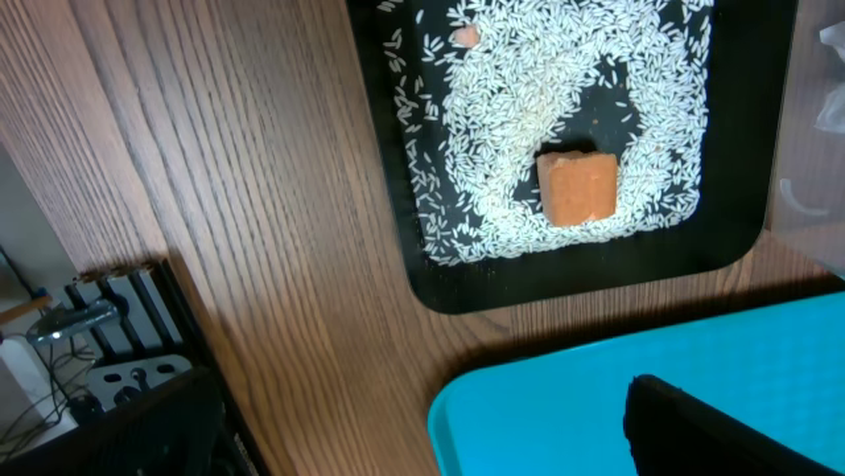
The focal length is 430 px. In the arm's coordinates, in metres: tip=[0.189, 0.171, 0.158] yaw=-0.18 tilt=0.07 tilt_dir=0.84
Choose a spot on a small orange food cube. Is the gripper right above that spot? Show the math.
Small orange food cube: at (576, 173)
Going straight down, the gripper lands at: (412, 189)
Error right in the picture ≈ 0.084 m
Error up in the picture ≈ 0.016 m
Picture right, in the arm's axes = (cos(yaw), sin(yaw)) = (cos(-0.18), sin(-0.18)) = (0.984, -0.179)
Picture up, in the arm's axes = (-sin(yaw), cos(yaw)) = (0.179, 0.984)
Move = error right * picture right + error up * picture up = 0.084 * (0.984, -0.179) + 0.016 * (0.179, 0.984) = (0.086, 0.001) m
New position = tip + move = (0.189, 0.171) + (0.086, 0.001) = (0.275, 0.172) m
Distance to move = sqrt(0.086^2 + 0.001^2) = 0.086 m
Lined up (within 0.02 m)? 0.086 >= 0.02, so no
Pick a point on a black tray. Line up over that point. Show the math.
Black tray: at (696, 246)
Going straight down, the gripper lands at: (412, 189)
Error right in the picture ≈ 0.175 m
Error up in the picture ≈ -0.034 m
Picture right, in the arm's axes = (cos(yaw), sin(yaw)) = (cos(-0.18), sin(-0.18)) = (0.984, -0.179)
Picture up, in the arm's axes = (-sin(yaw), cos(yaw)) = (0.179, 0.984)
Move = error right * picture right + error up * picture up = 0.175 * (0.984, -0.179) + (-0.034) * (0.179, 0.984) = (0.166, -0.065) m
New position = tip + move = (0.189, 0.171) + (0.166, -0.065) = (0.355, 0.106) m
Distance to move = sqrt(0.166^2 + (-0.065)^2) = 0.178 m
Lined up before the move (within 0.02 m)? 0.178 >= 0.02, so no
